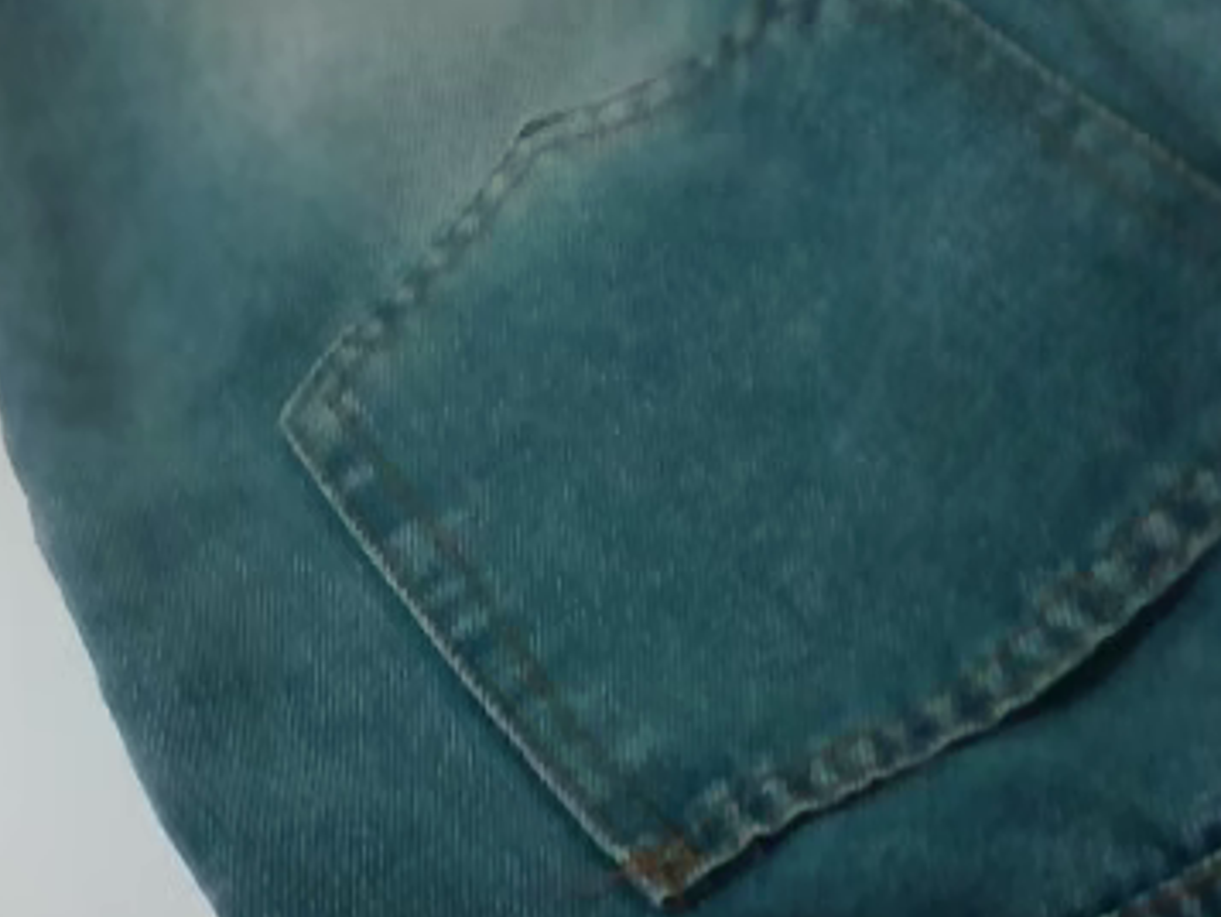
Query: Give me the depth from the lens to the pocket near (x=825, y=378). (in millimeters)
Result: 292
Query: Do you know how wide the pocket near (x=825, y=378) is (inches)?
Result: 4.7
